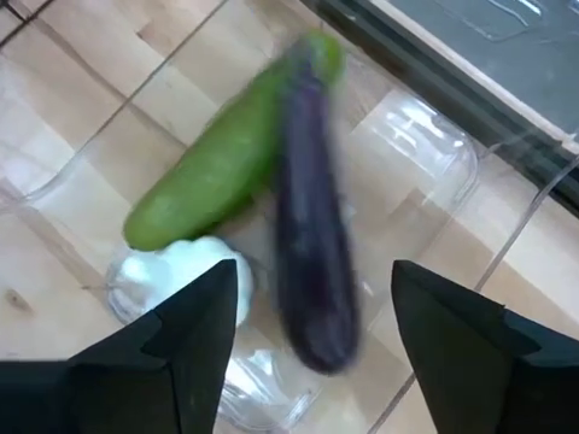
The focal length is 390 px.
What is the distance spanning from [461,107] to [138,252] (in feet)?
0.693

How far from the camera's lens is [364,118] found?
0.844 feet

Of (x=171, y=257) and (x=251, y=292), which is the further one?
(x=251, y=292)

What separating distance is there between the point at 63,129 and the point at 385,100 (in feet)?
0.713

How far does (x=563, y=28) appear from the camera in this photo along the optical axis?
24.5 centimetres

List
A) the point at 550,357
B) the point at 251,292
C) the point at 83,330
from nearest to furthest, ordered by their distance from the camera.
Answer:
the point at 550,357 < the point at 251,292 < the point at 83,330

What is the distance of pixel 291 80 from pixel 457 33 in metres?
0.119

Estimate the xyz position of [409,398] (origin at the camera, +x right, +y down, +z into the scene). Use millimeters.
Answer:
(69, 105, 225)

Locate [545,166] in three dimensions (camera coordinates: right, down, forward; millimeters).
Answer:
(155, -30, 236)

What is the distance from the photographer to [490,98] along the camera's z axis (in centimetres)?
23.8

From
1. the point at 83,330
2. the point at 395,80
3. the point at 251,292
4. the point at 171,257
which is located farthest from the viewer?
the point at 395,80

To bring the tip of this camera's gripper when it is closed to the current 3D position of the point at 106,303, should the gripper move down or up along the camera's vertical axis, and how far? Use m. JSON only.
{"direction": "down", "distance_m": 0.035}

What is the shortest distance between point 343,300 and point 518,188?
5.55 inches

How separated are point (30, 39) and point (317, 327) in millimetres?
282

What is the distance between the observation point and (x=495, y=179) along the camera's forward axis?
0.812 feet

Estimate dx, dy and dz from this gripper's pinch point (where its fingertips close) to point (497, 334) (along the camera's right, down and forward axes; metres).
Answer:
(0.026, 0.002, -0.041)

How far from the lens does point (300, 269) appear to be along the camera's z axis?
0.193 meters

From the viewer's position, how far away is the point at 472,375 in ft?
0.243

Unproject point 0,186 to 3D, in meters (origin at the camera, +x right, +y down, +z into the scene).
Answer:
(-0.191, -0.020, 0.256)

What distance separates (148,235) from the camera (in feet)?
0.695

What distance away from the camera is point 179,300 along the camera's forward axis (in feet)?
0.261

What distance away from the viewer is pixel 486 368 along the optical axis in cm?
7.0

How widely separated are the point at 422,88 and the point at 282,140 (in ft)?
0.364

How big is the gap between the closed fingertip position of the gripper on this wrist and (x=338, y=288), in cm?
8.9

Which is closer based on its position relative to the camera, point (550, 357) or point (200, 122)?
point (550, 357)

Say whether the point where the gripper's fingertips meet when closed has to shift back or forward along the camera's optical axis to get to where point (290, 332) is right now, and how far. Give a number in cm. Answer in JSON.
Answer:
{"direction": "forward", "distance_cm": 9.2}

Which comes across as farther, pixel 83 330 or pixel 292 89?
pixel 83 330
